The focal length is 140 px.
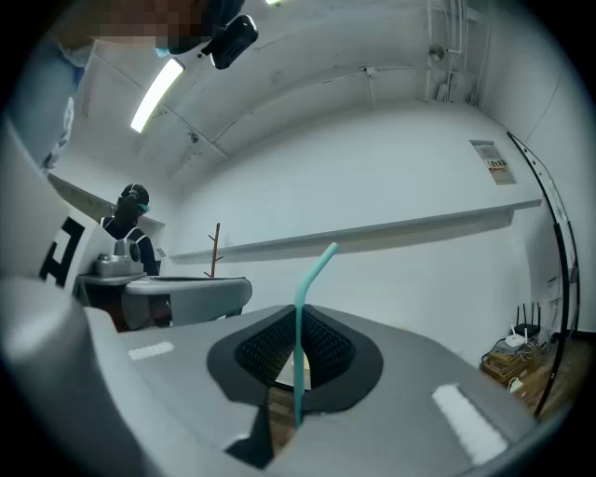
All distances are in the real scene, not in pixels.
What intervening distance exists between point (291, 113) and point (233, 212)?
1557mm

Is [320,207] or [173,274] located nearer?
[320,207]

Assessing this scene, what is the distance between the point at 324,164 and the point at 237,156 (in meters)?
1.71

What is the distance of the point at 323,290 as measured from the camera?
1.07 m

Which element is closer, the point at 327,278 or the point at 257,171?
the point at 327,278

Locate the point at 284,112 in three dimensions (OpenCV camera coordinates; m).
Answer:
(-0.194, -1.683, 1.531)

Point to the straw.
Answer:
[300, 334]

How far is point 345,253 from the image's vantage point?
1.09 m

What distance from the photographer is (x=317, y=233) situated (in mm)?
1070

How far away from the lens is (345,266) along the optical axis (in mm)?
1056

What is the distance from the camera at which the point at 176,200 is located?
8.901 feet

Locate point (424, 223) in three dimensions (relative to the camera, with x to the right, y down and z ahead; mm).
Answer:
(960, -103, 864)

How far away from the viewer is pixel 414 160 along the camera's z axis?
879mm

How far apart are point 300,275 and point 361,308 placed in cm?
56.1

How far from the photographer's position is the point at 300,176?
1323 mm

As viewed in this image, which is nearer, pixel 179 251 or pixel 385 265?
pixel 385 265

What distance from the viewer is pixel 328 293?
1.05m

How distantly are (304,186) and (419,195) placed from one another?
94.3cm
